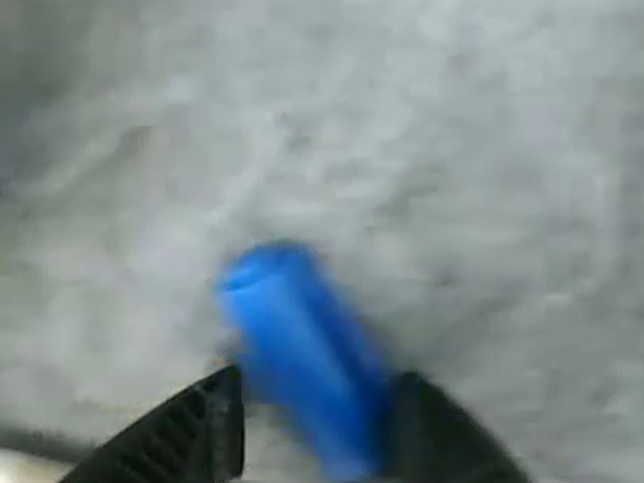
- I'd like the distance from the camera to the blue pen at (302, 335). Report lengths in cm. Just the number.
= 10.6
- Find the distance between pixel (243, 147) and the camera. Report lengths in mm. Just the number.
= 104
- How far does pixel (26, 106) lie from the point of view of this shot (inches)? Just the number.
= 4.0
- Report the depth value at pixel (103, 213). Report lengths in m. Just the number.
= 0.107
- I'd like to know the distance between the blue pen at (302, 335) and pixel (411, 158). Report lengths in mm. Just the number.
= 31
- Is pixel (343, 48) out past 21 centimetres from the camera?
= nope
